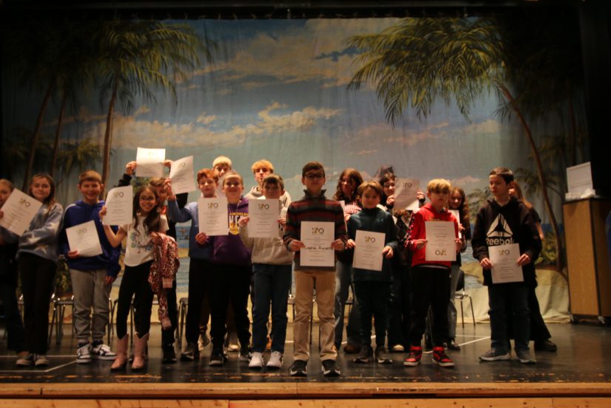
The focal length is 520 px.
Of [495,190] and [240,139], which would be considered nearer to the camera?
[495,190]

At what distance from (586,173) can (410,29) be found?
307 cm

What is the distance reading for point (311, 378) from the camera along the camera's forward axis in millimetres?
2778

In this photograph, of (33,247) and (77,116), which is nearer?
(33,247)

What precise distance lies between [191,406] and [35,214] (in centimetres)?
176

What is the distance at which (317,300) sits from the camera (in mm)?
3167

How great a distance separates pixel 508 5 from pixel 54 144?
22.2ft

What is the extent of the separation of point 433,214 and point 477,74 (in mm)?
4737

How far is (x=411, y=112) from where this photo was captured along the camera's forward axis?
7.54 meters

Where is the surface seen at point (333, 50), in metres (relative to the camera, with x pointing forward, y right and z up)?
(7.63, 0.41, 2.24)

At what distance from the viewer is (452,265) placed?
4380 mm

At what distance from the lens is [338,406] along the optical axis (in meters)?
2.53

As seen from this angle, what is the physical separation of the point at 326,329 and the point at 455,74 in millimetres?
5535

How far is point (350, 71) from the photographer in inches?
299

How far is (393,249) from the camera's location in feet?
11.3

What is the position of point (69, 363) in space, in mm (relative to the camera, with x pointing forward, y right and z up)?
(3393, -1580, -1067)

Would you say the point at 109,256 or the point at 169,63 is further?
the point at 169,63

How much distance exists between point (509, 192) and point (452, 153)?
11.7 feet

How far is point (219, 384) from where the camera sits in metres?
2.57

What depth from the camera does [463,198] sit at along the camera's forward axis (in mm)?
4666

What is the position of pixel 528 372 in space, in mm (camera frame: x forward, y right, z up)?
(2965, 1254, -953)
